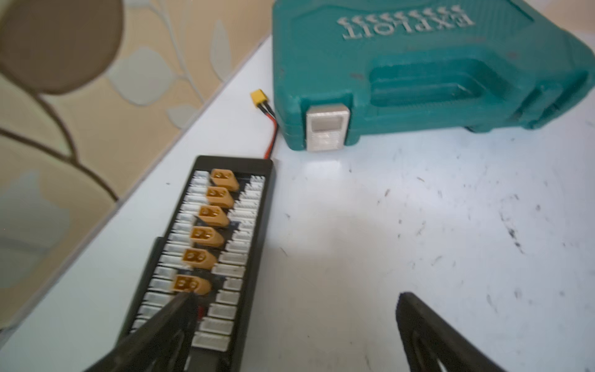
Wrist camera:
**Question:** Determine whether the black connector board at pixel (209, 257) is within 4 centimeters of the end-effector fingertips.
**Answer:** no

